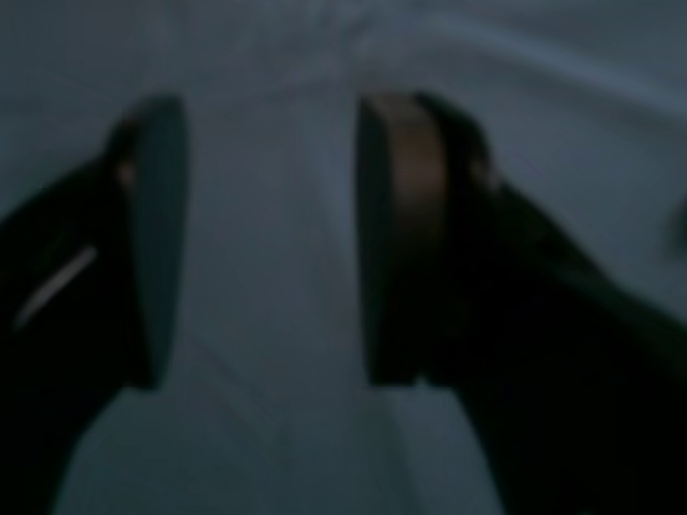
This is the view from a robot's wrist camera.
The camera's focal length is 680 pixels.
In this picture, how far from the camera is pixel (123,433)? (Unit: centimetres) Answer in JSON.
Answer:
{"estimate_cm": 27.2}
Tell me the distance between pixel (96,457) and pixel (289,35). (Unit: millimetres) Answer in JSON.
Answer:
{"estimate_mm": 190}
